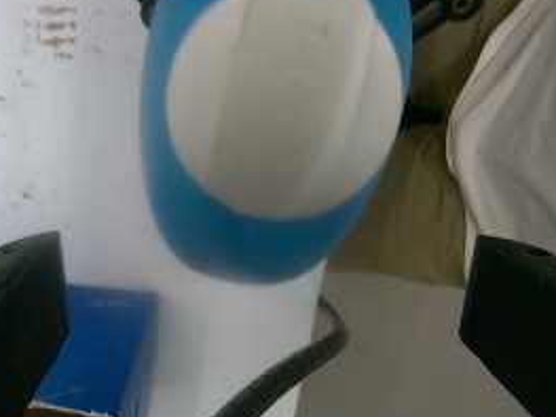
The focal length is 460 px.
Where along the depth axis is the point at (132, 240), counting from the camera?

Approximately 0.376 m.

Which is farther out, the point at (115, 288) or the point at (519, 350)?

The point at (115, 288) lies farther out.

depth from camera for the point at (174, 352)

Depth: 0.404 m.

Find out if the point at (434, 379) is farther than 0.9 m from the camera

yes

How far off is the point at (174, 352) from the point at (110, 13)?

Around 0.287 m.

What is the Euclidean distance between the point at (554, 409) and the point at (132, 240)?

Estimated: 0.342 m.

